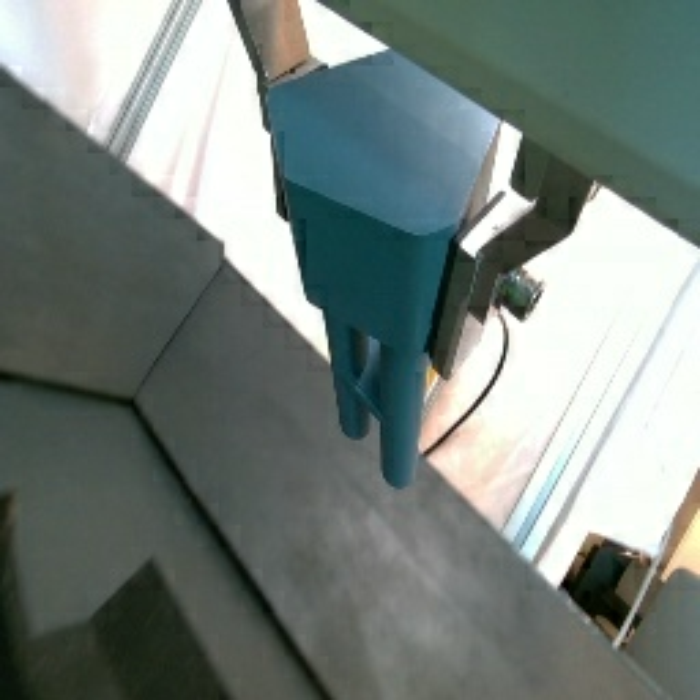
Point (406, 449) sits 18.9 cm from the camera.
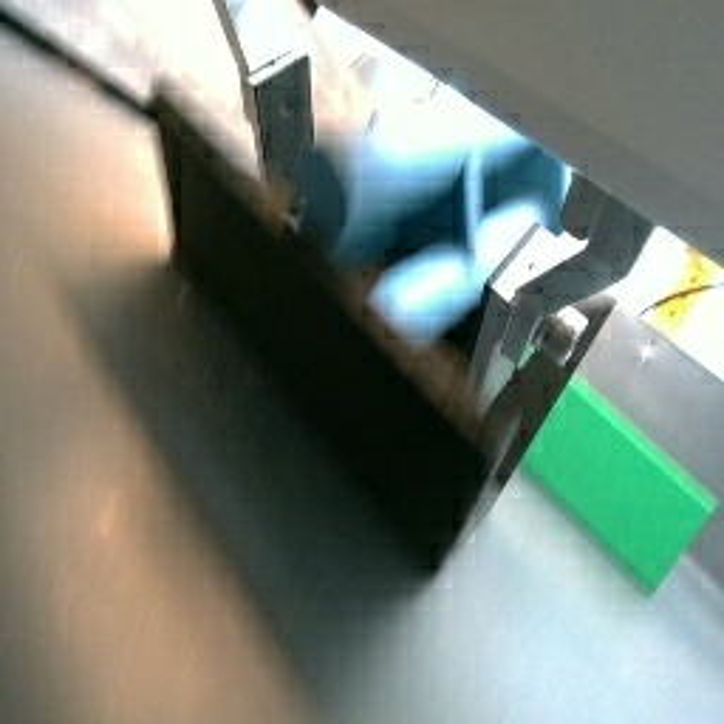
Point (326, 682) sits 6.9 cm from the camera.
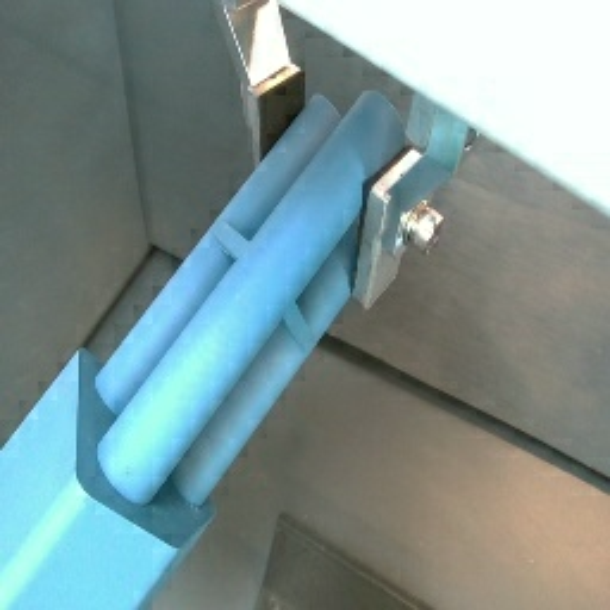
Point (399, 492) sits 26.7 cm from the camera.
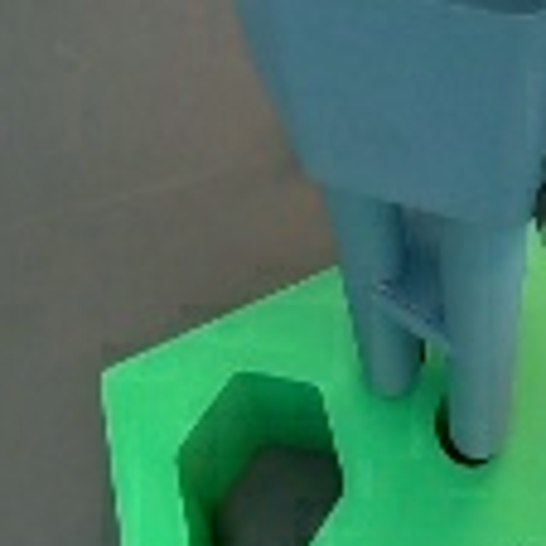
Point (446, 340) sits 19.1 cm from the camera.
